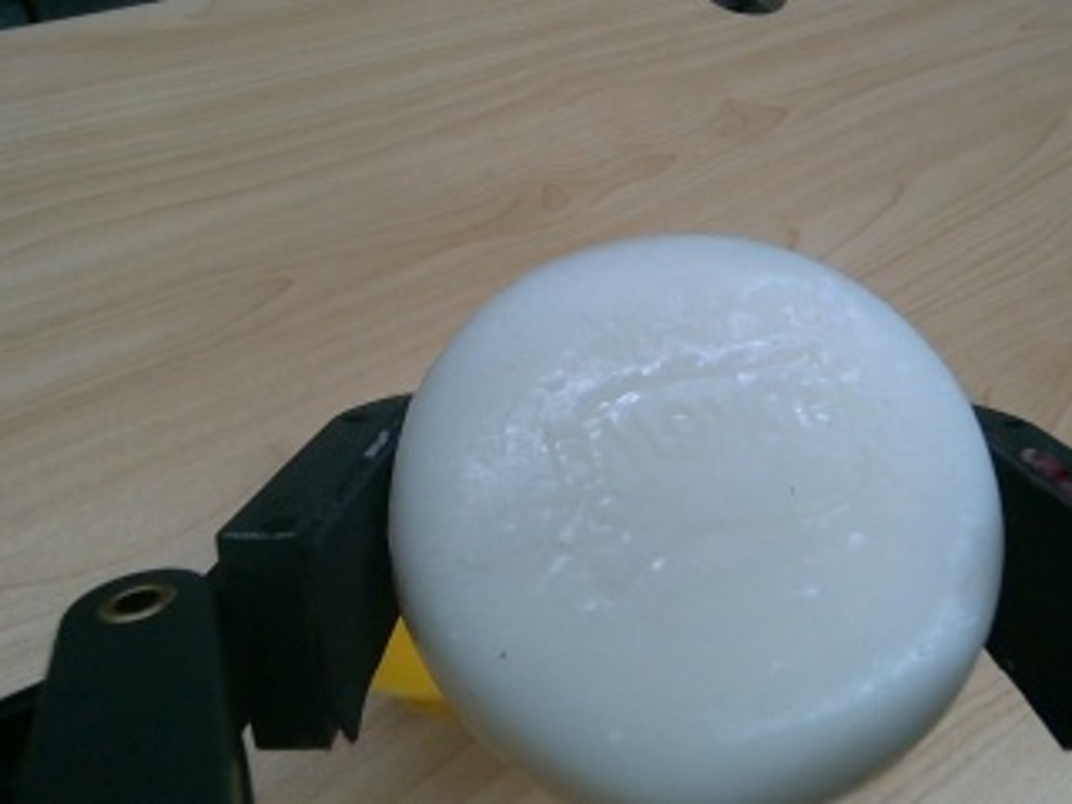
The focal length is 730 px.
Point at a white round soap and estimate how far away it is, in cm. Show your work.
Position in the image: (701, 534)
Opposite edges: (393, 519), (999, 519)
Apparent span = 999 − 393 = 606 px
Actual span ≈ 6.4 cm
Distance from the camera = focal length × actual span ÷ apparent span = 730 × 6.4 ÷ 606 = 7.7 cm
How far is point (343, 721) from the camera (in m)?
0.07
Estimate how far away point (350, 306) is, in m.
0.25
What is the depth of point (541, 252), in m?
0.28
